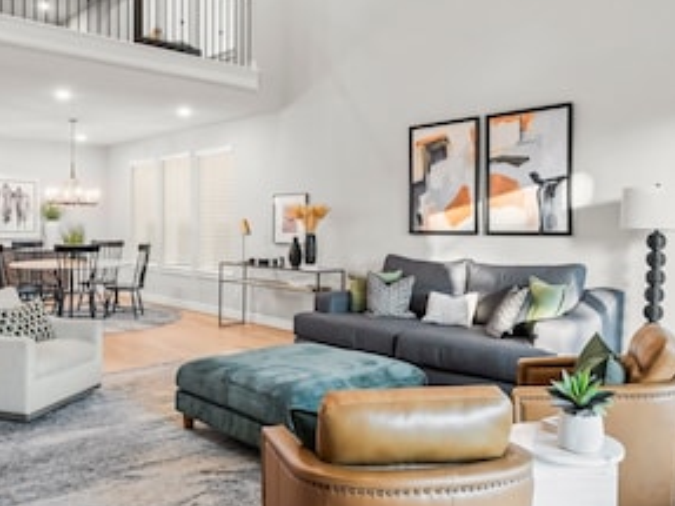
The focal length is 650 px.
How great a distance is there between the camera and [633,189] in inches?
167

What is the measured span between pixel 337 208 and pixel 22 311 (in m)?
3.47

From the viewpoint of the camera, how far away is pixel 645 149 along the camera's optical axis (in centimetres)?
464

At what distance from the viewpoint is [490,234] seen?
218 inches

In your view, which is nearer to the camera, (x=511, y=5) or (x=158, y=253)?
(x=511, y=5)

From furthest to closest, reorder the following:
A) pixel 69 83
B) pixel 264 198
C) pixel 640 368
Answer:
pixel 264 198 > pixel 69 83 > pixel 640 368

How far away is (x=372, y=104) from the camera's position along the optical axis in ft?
21.1

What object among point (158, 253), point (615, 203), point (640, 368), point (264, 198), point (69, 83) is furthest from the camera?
point (158, 253)

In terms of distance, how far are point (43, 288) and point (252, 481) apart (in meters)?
6.34

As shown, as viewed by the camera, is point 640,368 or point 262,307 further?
point 262,307

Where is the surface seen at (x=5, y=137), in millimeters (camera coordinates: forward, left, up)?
(9484, 5097, 1777)

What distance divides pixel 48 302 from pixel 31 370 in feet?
16.9

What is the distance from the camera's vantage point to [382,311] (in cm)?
545

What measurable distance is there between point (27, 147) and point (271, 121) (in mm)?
4603

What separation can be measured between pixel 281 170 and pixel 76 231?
383 cm

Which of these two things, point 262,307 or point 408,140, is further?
point 262,307

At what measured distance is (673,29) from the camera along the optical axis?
4.48 metres

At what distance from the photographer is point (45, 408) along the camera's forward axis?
390 centimetres

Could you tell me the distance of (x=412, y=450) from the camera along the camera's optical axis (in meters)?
1.63

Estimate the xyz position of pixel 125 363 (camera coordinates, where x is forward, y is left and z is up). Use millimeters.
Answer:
(5448, 1828, -935)

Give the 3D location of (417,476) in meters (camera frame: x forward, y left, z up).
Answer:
(1.57, -0.18, -0.53)

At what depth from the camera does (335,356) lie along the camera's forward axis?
3872mm

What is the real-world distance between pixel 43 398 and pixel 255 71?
4269 millimetres
